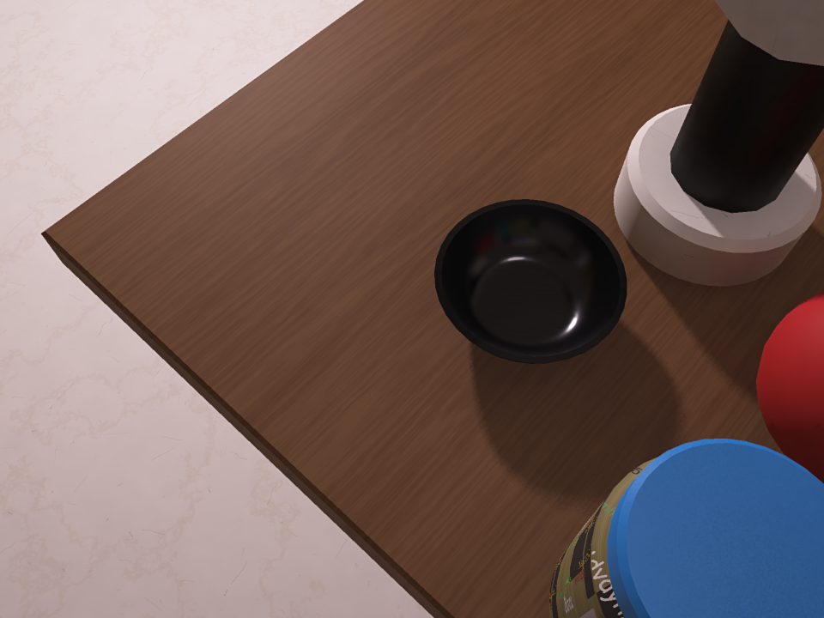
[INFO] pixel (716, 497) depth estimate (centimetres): 20
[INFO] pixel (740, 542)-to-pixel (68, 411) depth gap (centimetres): 83
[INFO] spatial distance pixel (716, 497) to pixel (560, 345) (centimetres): 13
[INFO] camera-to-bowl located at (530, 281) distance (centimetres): 35
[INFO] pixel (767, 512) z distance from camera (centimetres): 20
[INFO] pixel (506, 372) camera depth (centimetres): 33
